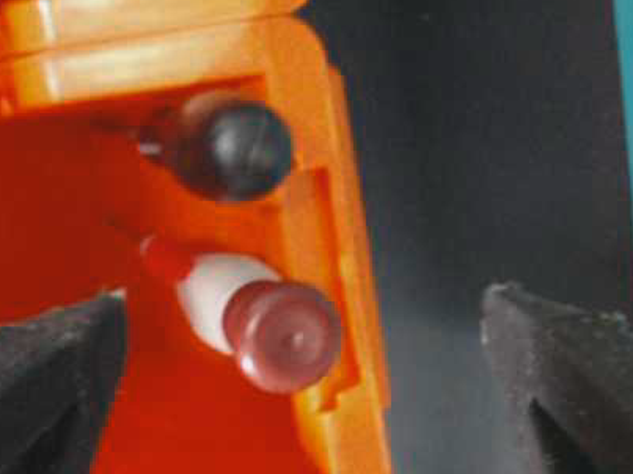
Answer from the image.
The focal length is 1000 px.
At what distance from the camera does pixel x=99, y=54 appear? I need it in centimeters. 18.6 centimetres or so.
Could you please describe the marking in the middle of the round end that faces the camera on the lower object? It has a small pale spot surrounded by a lighter ring.
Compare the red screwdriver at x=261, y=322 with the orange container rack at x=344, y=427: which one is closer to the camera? It looks like the red screwdriver is nearer.
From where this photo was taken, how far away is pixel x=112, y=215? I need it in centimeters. Depth: 32.9 centimetres.
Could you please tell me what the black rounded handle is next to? The black rounded handle is next to a red and white handle.
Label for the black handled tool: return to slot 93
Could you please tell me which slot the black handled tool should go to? Slot 93
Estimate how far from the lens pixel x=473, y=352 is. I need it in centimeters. I'd estimate 39.8 centimetres.
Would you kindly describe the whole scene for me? An orange container or rack holds two tool-like objects with rounded handle ends, one black and one red and white. It rests by a dark surface, with a strip of teal at the upper right edge. Dark gripper fingers reach in from the left and right sides.
